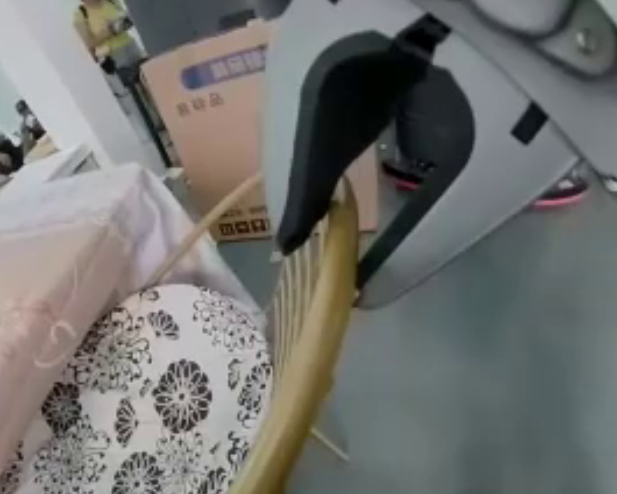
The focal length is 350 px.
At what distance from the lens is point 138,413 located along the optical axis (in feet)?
1.213

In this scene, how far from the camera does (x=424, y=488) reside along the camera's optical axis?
64.3 cm

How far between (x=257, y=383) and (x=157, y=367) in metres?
0.146

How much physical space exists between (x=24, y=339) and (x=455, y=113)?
0.370 meters

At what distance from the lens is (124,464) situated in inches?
12.51

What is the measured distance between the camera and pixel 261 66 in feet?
3.238

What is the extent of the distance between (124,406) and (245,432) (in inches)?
7.02

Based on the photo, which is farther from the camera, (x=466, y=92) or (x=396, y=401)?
(x=396, y=401)

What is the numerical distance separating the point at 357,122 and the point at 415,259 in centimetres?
6.3

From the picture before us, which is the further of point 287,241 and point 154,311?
point 154,311

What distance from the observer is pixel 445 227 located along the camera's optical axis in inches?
4.72

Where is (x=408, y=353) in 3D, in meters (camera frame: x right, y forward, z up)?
(0.269, 0.910, -0.263)

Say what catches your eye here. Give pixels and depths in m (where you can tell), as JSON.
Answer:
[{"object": "back rail", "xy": [287, 385]}, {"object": "cushion", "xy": [143, 420], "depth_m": 0.361}]

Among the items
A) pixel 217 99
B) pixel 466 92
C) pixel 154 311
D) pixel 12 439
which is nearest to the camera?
pixel 466 92

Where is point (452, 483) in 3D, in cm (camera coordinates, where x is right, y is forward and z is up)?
(33.8, 64.3, -47.1)

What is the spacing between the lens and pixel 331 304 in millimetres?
129

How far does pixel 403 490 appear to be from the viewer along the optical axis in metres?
0.644

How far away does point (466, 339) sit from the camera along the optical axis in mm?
919
